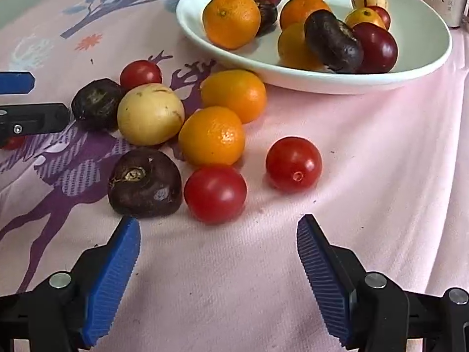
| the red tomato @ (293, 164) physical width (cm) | 2.9 |
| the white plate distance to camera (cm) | 22.6 |
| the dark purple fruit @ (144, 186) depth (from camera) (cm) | 15.1 |
